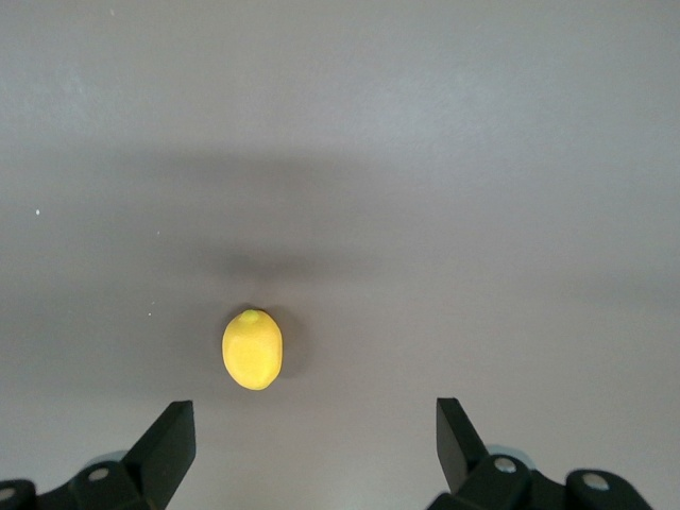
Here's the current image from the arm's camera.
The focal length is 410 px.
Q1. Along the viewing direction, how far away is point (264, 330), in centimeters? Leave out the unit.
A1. 43.0

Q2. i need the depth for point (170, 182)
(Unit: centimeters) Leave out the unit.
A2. 43.3

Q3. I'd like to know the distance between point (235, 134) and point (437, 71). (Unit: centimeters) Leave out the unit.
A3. 20.9

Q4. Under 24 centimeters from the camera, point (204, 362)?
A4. no

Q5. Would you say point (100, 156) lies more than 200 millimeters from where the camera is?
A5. yes

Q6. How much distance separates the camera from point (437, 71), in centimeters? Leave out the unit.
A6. 39.5

